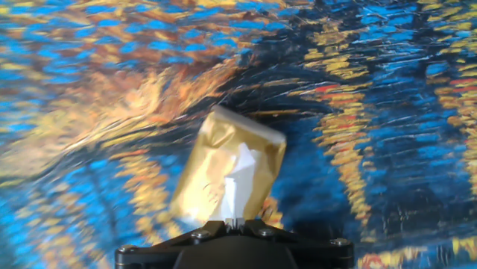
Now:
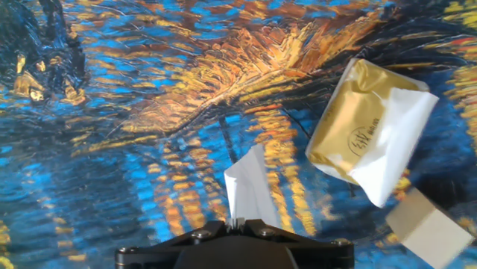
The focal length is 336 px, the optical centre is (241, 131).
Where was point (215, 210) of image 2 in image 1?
[90, 254]
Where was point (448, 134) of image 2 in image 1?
[319, 181]
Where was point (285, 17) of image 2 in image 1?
[140, 62]
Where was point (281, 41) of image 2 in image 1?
[138, 86]
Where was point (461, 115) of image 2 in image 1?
[331, 162]
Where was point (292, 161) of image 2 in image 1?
[164, 206]
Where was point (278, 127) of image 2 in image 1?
[147, 173]
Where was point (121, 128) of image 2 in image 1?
out of view
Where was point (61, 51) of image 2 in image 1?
out of view
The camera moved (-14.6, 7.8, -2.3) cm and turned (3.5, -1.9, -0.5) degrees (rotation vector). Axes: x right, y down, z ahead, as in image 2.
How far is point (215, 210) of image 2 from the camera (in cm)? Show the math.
Same point in image 1: (90, 254)
Lens distortion: small
Corrected for the turn = (90, 254) rotated by (-3.5, 1.9, 0.5) degrees = (99, 275)
Shift in x = 99 - 215 = -116 px
Pixels from centre = 99 - 241 = -142 px
Depth = (focal length * move right - pixels from centre * move ahead) / shift = (336 * (-14.6) - (-142) * (-2.3)) / (-116) = (-4905.6 - 326.6) / (-116) = -5232.2 / (-116) = 45.1 cm
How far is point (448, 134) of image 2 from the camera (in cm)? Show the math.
Same point in image 1: (319, 181)
Lens distortion: small
Corrected for the turn = (319, 181) rotated by (-3.5, 1.9, 0.5) degrees = (331, 203)
Shift in x = 331 - 448 = -117 px
Pixels from centre = 331 - 241 = 90 px
Depth = (focal length * move right - pixels from centre * move ahead) / shift = (336 * (-14.6) - 90 * (-2.3)) / (-117) = (-4905.6 - (-207)) / (-117) = -4698.6 / (-117) = 40.2 cm
